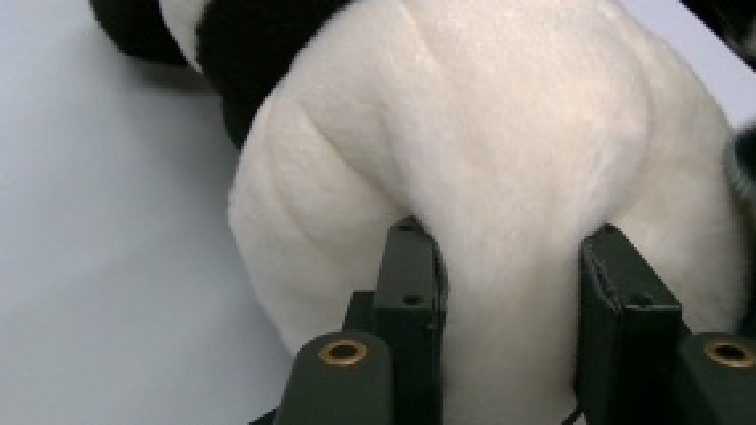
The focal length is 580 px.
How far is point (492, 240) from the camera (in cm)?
8.9
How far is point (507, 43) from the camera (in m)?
0.09
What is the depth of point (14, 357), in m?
0.15
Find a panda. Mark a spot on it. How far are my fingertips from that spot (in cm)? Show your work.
Where the fingertips would meet: at (500, 269), depth ≈ 11.4 cm
Panda: at (449, 91), depth ≈ 9.0 cm
Ahead = object depth − fingertip depth = 9.0 − 11.4 = -2.4 cm
Right of the fingertips ≈ -1.0 cm
Down from the fingertips ≈ -2.9 cm
Total distance = √(ahead² + right² + down²) = √((-2.4)² + (-1.0)² + (-2.9)²) = 3.9 cm
